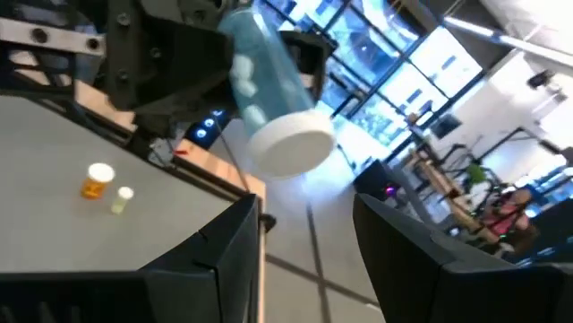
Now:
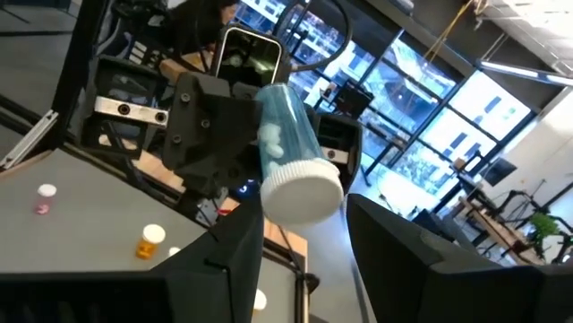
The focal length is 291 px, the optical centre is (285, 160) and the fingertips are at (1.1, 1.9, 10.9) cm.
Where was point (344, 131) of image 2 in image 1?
[306, 51]
